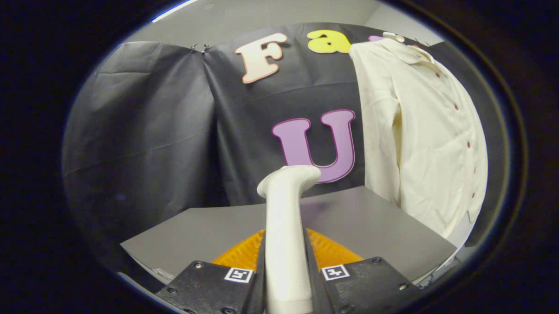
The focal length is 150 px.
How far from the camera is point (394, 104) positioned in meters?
0.171

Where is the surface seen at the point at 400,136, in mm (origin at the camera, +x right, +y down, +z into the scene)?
(186, -41, 178)

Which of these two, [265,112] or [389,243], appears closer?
[389,243]

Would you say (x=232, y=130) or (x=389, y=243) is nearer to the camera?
(x=389, y=243)

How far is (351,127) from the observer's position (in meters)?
0.484

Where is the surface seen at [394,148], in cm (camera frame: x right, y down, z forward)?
(17.3, -1.8, 18.3)

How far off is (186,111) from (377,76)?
1.992ft

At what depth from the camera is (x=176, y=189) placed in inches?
15.60

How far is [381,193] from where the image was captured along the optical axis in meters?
0.238

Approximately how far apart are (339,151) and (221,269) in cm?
51.7

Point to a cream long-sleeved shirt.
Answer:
(424, 133)

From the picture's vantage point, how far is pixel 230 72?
594 millimetres

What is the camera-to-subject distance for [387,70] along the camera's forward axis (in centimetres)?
17.9

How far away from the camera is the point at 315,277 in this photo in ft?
0.186

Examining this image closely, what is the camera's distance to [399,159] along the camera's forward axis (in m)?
0.184

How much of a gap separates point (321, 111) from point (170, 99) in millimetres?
595

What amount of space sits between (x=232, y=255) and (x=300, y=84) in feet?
2.029

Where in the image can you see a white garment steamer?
[286, 216]

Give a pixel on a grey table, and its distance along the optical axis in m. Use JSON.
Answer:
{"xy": [368, 221], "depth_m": 0.183}

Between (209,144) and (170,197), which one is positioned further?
(209,144)
